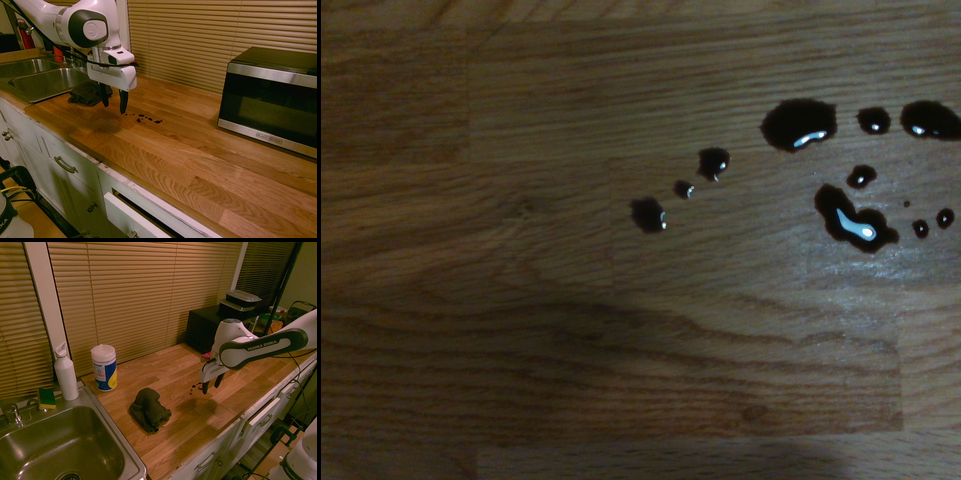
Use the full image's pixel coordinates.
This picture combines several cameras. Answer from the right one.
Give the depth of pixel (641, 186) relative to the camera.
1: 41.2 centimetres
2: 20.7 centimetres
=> 2: 20.7 centimetres
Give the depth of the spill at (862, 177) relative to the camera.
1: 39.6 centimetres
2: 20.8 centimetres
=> 2: 20.8 centimetres
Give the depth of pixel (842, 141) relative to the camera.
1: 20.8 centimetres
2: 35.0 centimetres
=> 1: 20.8 centimetres
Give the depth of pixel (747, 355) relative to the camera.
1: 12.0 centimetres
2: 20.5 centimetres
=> 2: 20.5 centimetres
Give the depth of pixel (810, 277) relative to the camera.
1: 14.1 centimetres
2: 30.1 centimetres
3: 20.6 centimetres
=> 3: 20.6 centimetres
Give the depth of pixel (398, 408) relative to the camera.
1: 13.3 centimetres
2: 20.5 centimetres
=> 2: 20.5 centimetres
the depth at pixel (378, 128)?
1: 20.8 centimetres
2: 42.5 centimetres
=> 1: 20.8 centimetres
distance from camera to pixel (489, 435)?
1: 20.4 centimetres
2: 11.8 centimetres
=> 1: 20.4 centimetres
